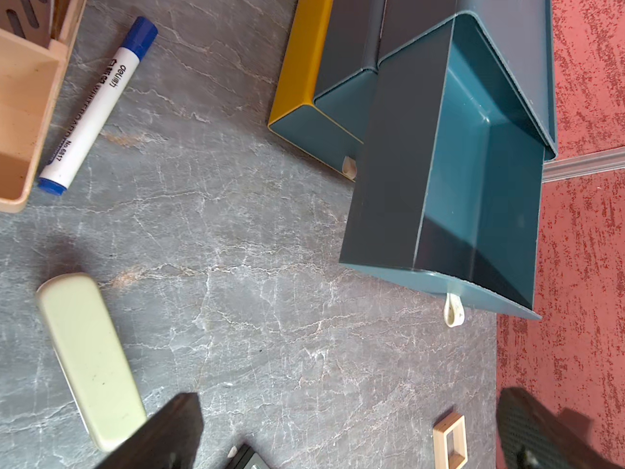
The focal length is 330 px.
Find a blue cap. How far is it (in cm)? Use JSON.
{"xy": [143, 32], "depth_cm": 25.5}
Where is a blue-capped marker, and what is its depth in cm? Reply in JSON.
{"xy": [56, 177], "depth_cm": 21.0}
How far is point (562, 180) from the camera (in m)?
0.77
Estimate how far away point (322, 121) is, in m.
0.32
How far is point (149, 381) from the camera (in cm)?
24.8
